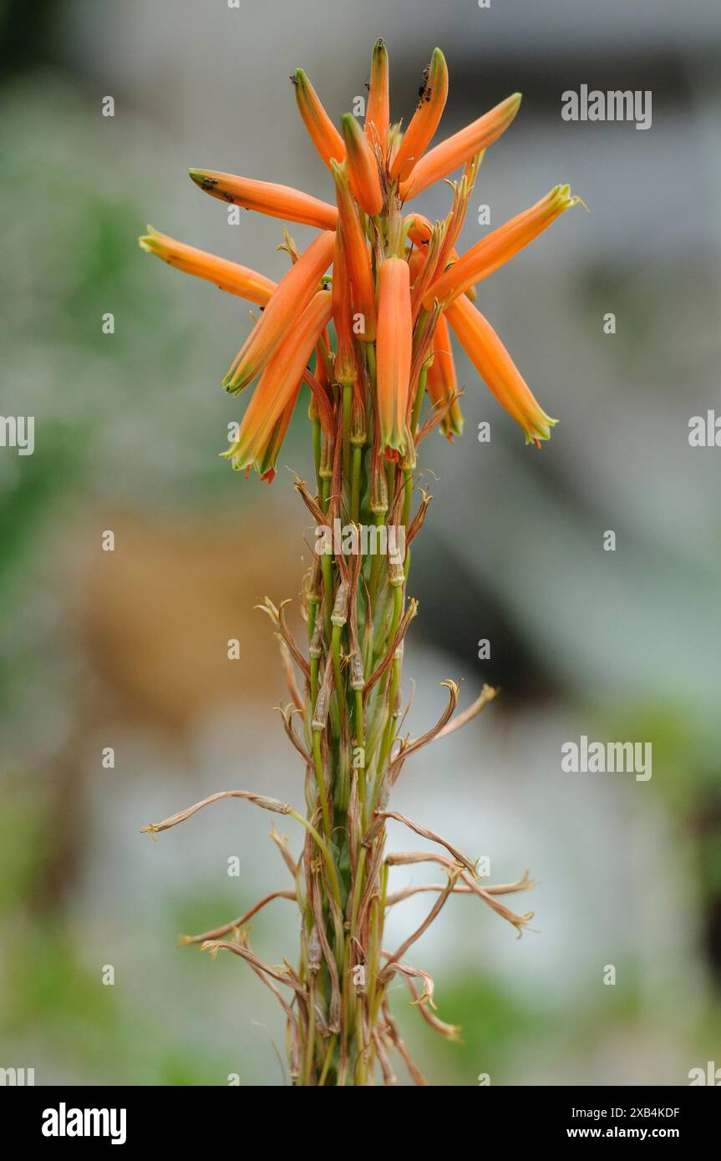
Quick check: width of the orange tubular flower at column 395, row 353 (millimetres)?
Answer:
I'd say 6 millimetres.
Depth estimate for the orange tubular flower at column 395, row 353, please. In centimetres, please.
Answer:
It's 21.8 centimetres away.
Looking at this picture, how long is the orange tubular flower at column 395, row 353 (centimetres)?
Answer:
It measures roughly 3.4 centimetres.
